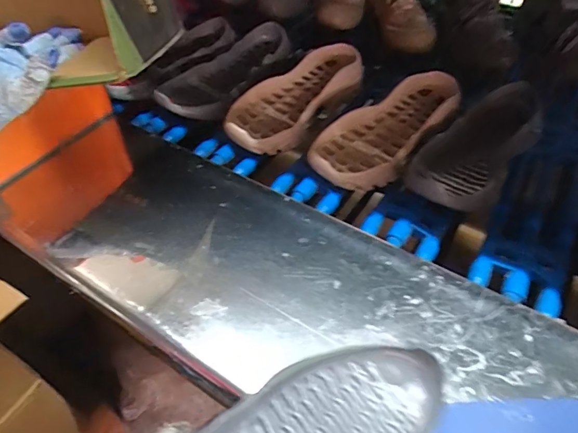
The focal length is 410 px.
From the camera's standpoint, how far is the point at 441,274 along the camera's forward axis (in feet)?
1.441

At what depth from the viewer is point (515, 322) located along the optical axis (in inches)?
15.86

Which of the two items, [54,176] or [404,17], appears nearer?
[54,176]

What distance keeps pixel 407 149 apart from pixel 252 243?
26.3cm

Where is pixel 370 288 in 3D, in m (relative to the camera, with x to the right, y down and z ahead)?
(0.084, 0.075, 0.428)

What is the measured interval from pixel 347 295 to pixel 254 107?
358 millimetres

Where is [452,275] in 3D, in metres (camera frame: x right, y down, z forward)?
(0.174, 0.063, 0.438)

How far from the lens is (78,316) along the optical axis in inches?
33.20

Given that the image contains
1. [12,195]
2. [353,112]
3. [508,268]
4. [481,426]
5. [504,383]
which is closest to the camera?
[481,426]

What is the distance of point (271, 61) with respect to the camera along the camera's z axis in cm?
71.7

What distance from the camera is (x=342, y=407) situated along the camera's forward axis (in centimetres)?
33.5

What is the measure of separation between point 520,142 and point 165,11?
0.495 meters

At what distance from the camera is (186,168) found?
1.844 feet

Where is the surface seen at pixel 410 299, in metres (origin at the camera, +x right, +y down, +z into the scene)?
(0.124, 0.084, 0.420)

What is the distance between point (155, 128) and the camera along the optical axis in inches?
27.16

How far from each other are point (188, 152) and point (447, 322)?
39.7 centimetres

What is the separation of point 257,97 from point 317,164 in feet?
0.646

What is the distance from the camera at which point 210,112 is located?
0.668m

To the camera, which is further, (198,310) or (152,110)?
(152,110)

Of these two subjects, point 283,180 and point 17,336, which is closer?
point 283,180

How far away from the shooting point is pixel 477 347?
38.5cm

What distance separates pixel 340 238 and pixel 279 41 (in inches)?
17.45

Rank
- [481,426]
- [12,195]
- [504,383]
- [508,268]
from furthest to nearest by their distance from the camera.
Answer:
[12,195]
[508,268]
[504,383]
[481,426]
